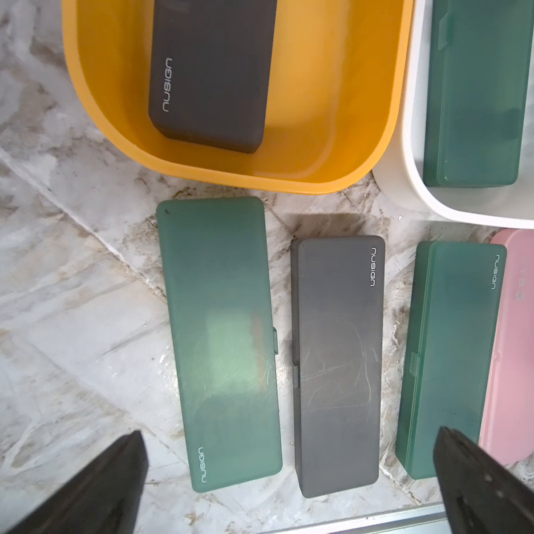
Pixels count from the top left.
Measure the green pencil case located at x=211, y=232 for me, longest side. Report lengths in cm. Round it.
19 cm
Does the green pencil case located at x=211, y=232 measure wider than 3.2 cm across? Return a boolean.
True
